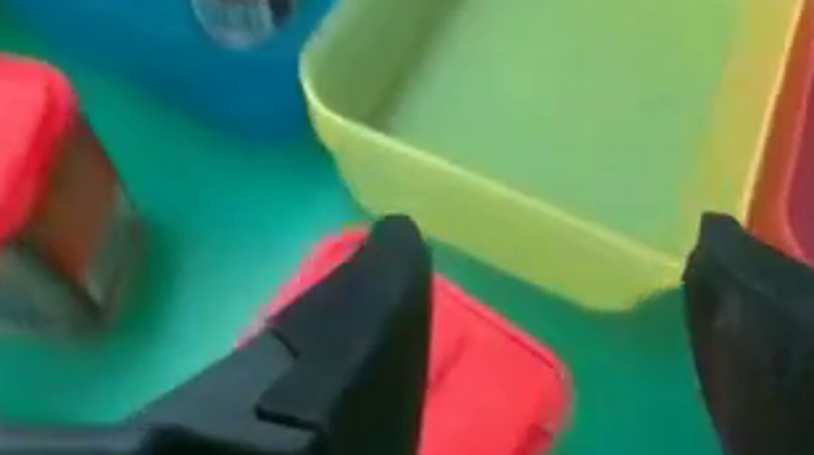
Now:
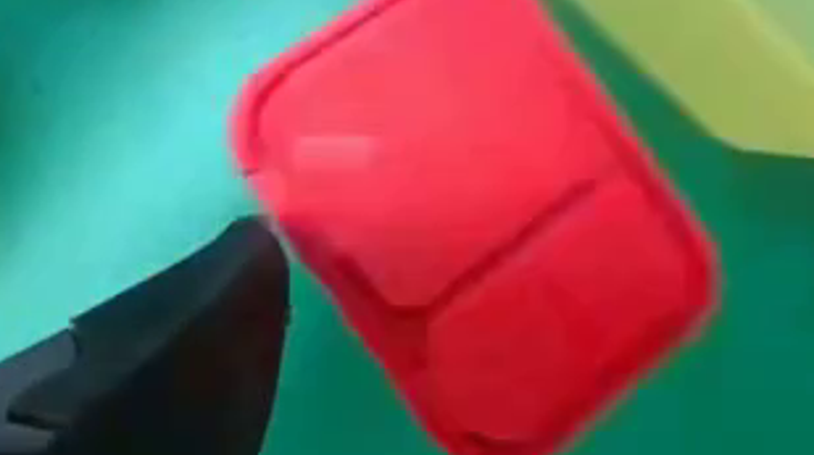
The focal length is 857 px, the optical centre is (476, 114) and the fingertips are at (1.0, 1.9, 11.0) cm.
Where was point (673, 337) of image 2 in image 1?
[556, 426]
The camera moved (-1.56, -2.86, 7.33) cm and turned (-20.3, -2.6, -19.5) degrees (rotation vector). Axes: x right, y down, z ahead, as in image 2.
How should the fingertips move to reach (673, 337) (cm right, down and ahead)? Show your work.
In image 1: (556, 426)
Lens distortion: small
With the camera's turn undone = (556, 426) rotated by (20.3, 2.6, 19.5) degrees = (536, 130)
Shift in y = 130 - 337 = -207 px
Pixels from centre = 130 - 114 = 16 px
Depth = (focal length * move down - pixels from centre * move ahead) / shift = (857 * (-2.86) - 16 * 7.33) / (-207) = (-2451.02 - 117.28) / (-207) = -2568.3 / (-207) = 12.4 cm
Right of the camera = (x - centre x) * depth / focal length = (673 - 476) * 12.4 / 857 = 2.9 cm
Down from the camera = (y - centre y) * depth / focal length = (337 - 114) * 12.4 / 857 = 3.2 cm
Offset = (right, down, depth) - fingertips = (2.9, 3.2, 12.4) - (1.0, 1.9, 11.0) = (1.9, 1.3, 1.4) cm
Would closing now pinch that exact spot? maybe
